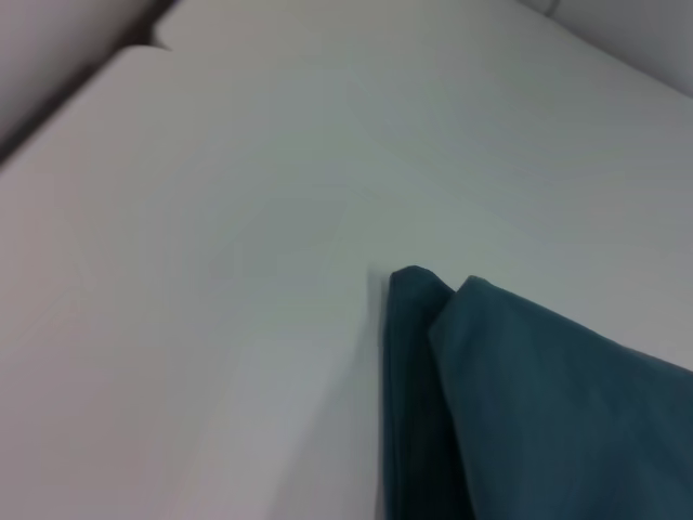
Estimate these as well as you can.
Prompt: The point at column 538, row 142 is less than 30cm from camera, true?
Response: no

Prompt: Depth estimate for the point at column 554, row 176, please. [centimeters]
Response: 53cm from the camera.

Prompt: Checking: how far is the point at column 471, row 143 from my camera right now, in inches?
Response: Maybe 20in.

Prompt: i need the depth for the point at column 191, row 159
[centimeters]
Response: Roughly 36cm.

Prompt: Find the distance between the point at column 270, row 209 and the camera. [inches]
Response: That's 14in.

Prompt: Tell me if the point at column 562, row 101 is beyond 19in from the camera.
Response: yes

